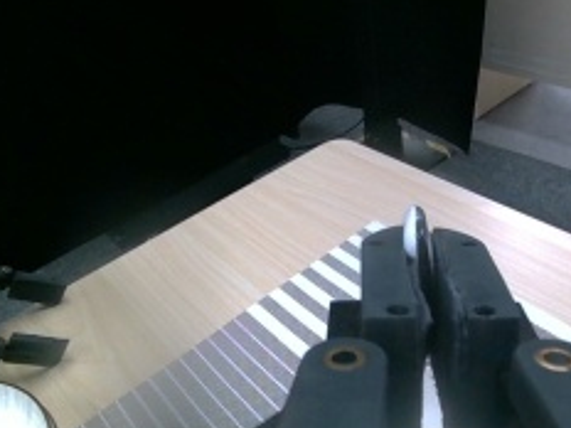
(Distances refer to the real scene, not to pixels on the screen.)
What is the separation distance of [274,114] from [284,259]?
125.6 cm

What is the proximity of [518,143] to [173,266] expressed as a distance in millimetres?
1567

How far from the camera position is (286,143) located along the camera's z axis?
178.5cm

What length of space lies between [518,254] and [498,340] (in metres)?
0.392

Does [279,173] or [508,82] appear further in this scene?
[508,82]

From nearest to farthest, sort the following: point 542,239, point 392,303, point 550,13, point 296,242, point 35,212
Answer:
point 392,303 → point 542,239 → point 296,242 → point 35,212 → point 550,13

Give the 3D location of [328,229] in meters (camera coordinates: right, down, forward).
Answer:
(0.042, 0.015, 0.507)

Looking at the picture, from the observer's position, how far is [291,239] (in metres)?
0.507

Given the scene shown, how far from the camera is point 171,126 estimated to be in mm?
1491

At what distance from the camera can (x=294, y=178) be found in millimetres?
595

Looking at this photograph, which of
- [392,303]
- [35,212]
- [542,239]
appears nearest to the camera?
[392,303]

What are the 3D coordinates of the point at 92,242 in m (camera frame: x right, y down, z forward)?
(-0.508, 0.078, 1.529)

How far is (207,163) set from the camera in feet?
5.316

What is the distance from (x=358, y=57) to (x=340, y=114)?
10.60 inches

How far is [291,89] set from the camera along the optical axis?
169.3cm

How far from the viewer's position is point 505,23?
1597 mm

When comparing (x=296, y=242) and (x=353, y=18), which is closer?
(x=296, y=242)

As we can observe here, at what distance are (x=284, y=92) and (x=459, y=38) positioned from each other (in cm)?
57.0

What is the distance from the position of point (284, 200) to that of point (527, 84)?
1881 mm

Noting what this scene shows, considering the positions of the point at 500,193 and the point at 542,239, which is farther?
the point at 500,193

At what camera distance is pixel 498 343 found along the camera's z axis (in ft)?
0.235

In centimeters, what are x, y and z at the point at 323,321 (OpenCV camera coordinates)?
(3.1, 8.4, 41.6)

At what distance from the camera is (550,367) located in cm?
6.3
